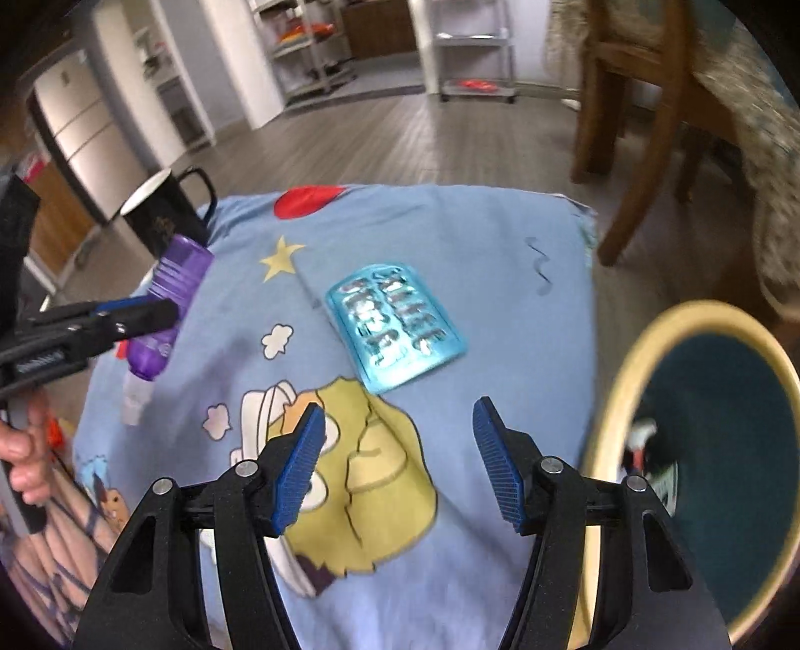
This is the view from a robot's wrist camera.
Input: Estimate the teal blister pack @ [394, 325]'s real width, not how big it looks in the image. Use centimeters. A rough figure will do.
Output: 7 cm
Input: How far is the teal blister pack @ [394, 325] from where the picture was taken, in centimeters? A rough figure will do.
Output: 20 cm
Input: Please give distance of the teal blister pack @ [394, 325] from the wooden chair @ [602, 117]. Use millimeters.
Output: 728 mm
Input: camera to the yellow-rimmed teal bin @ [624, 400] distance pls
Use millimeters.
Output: 122 mm
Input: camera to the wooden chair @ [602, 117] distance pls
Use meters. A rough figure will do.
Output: 0.47 m
